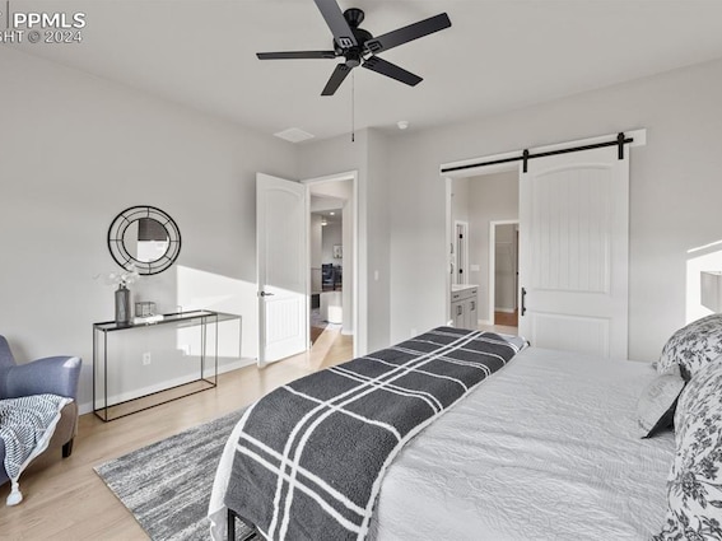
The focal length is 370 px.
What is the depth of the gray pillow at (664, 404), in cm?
134.4
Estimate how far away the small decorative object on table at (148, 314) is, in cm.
338.5
